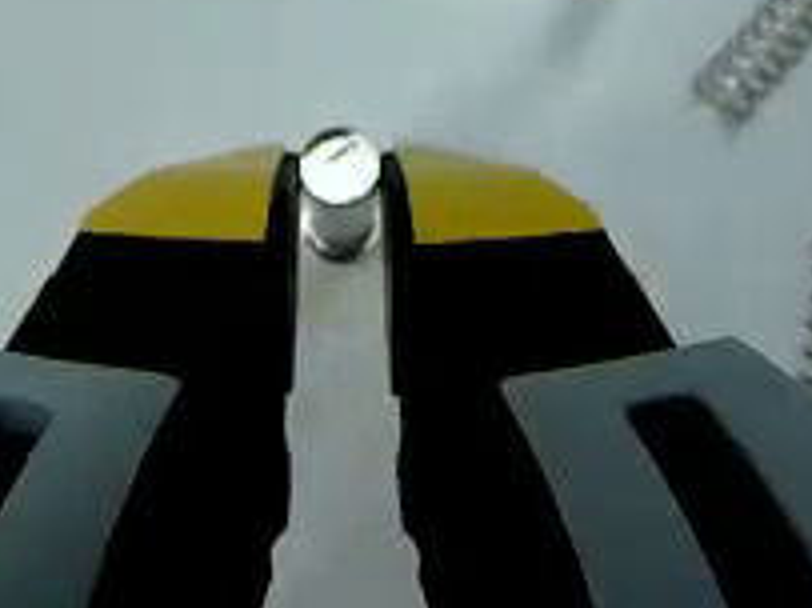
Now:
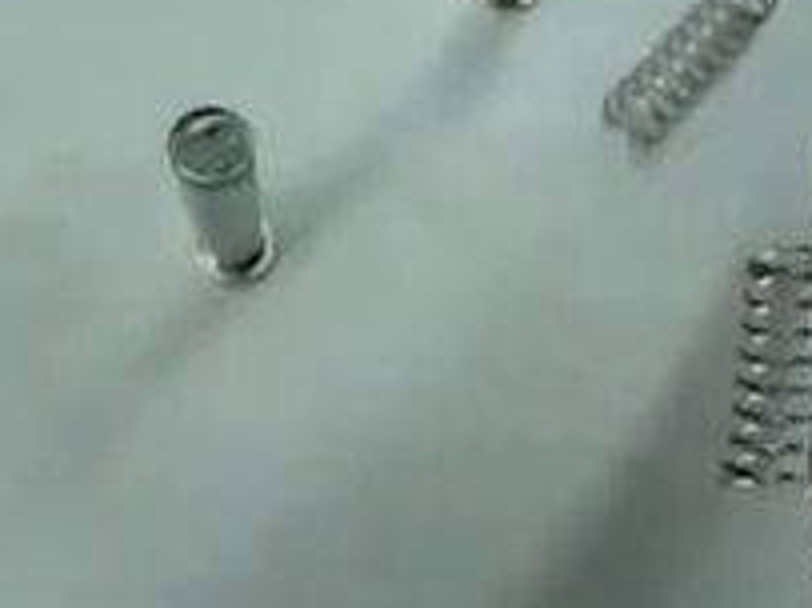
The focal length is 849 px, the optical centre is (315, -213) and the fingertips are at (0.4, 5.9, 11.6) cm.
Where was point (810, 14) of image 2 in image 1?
out of view
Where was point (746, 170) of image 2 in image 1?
out of view
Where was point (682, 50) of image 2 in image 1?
[770, 28]
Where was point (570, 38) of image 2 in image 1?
[662, 10]
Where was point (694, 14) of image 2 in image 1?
out of view
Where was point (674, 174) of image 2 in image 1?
[758, 150]
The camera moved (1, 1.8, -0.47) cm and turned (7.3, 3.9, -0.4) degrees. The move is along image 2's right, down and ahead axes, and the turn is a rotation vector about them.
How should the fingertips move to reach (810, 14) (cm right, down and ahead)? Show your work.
Match in image 1: out of view, so can't triangulate
Depth ≈ 18.7 cm
Right of the camera ≈ 12.8 cm
Down from the camera ≈ 5.9 cm
From the fingertips = (right, down, depth) - fingertips = (12.8, 5.9, 18.7) - (0.4, 5.9, 11.6) = (12.4, 0.0, 7.1) cm
Would closing now pinch that exact spot? no
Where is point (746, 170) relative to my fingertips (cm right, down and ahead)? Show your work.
Match in image 1: out of view, so can't triangulate
Depth ≈ 15.7 cm
Right of the camera ≈ 9.6 cm
Down from the camera ≈ 8.5 cm
From the fingertips = (right, down, depth) - fingertips = (9.6, 8.5, 15.7) - (0.4, 5.9, 11.6) = (9.2, 2.6, 4.1) cm
Would closing now pinch that exact spot? no
